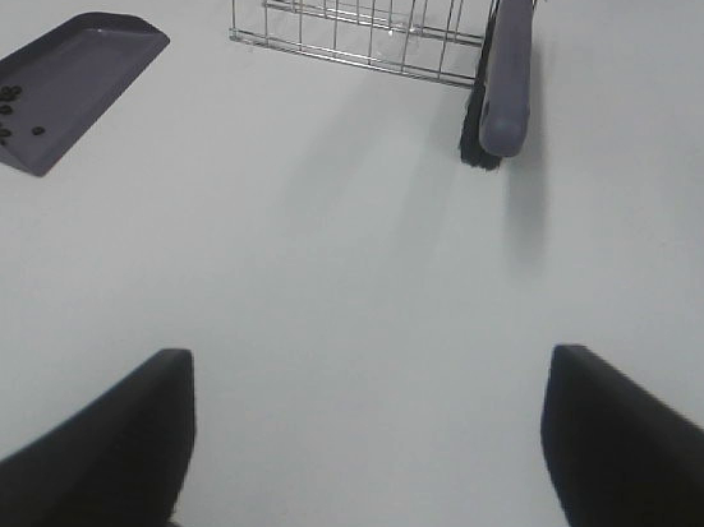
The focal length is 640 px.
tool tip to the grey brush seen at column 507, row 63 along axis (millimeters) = 357
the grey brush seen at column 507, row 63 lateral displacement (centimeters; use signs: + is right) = +10.5
